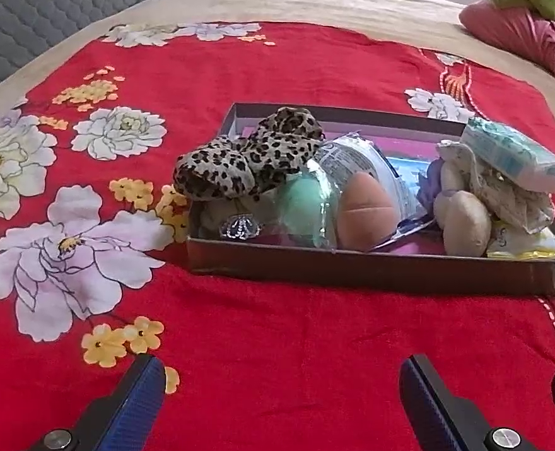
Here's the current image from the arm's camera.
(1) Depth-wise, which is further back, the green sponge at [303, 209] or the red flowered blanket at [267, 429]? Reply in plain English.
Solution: Out of the green sponge at [303, 209] and the red flowered blanket at [267, 429], the one further from the camera is the green sponge.
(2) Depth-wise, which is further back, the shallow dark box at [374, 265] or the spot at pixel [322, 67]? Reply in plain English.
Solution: Out of the shallow dark box at [374, 265] and the spot at pixel [322, 67], the one further from the camera is the spot at pixel [322, 67].
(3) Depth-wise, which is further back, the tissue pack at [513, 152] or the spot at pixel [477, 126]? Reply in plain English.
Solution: Out of the tissue pack at [513, 152] and the spot at pixel [477, 126], the one further from the camera is the spot at pixel [477, 126].
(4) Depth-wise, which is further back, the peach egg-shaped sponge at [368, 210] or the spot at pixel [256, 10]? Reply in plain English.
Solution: Out of the peach egg-shaped sponge at [368, 210] and the spot at pixel [256, 10], the one further from the camera is the spot at pixel [256, 10].
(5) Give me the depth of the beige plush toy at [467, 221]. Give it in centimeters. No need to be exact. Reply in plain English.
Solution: The beige plush toy at [467, 221] is at a depth of 24cm.
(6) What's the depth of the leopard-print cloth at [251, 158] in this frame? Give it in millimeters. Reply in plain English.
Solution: The distance from the camera to the leopard-print cloth at [251, 158] is 247mm.
